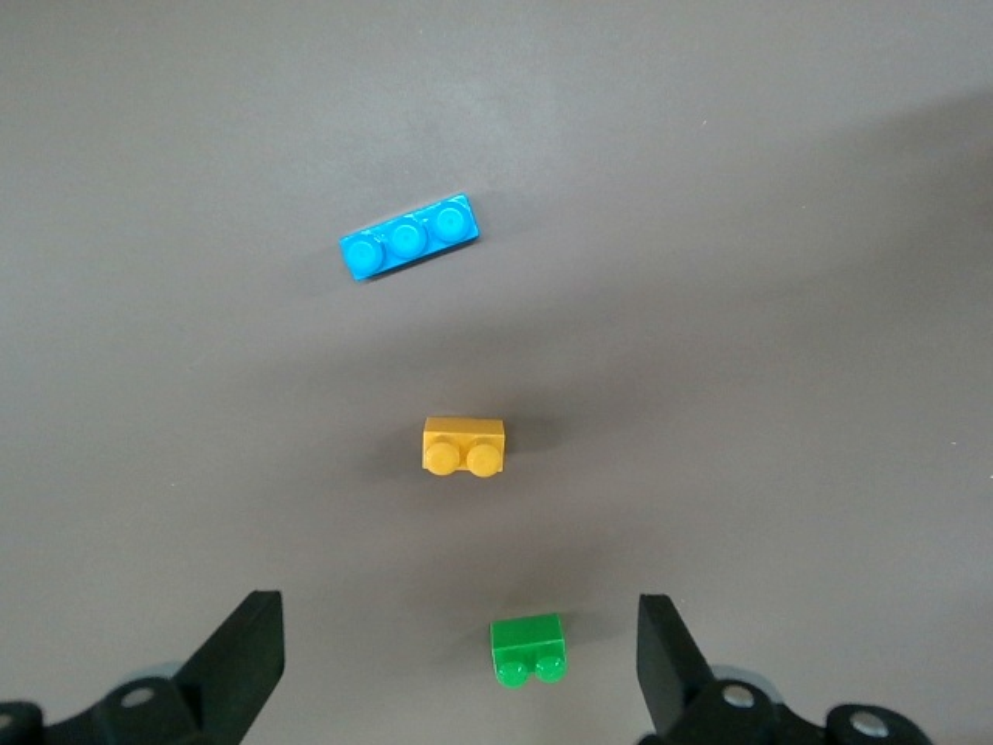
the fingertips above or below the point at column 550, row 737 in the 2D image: above
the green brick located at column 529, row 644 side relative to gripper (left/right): right
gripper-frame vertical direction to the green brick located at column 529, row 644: down
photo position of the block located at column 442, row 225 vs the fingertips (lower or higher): higher
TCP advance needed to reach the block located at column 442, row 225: 25.4 cm
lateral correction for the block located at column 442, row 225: left
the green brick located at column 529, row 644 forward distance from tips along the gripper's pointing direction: 33.1 cm
